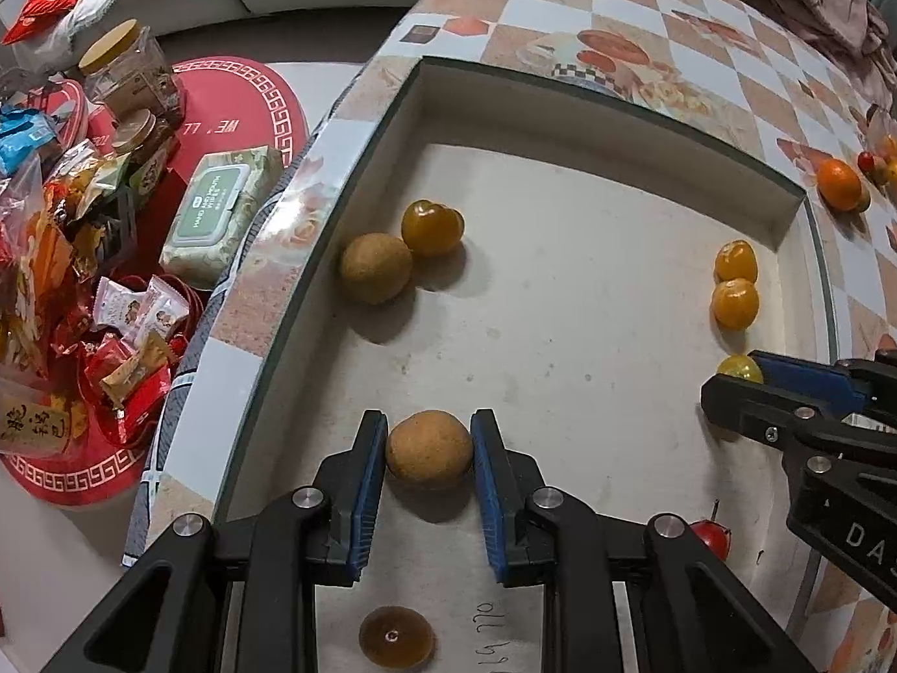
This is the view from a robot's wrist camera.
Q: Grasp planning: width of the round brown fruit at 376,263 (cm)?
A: 2.5 cm, roughly.
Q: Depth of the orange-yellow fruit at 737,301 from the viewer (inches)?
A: I'd estimate 5.0 in.
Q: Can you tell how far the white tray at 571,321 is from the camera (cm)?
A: 14.4 cm from the camera.
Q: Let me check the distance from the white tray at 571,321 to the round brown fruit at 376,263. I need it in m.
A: Roughly 0.074 m.
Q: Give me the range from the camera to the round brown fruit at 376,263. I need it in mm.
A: The camera is 131 mm from the round brown fruit at 376,263.
